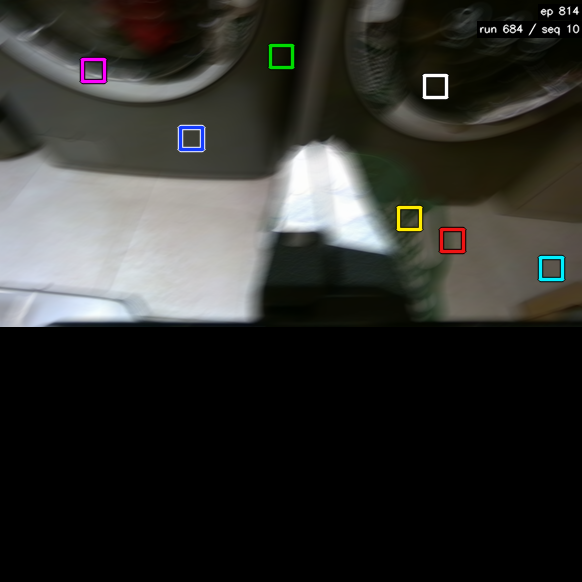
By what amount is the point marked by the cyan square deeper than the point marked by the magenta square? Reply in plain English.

Approximately 0.268 meters.

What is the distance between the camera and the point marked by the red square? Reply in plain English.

The camera is 0.898 meters from the point marked by the red square.

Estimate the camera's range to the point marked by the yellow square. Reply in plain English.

Its depth is about 0.596 meters.

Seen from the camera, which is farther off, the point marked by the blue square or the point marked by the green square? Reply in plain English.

The point marked by the blue square is deeper.

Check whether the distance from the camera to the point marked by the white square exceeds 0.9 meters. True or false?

False

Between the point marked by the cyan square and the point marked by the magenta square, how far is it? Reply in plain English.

About 1.351 meters.

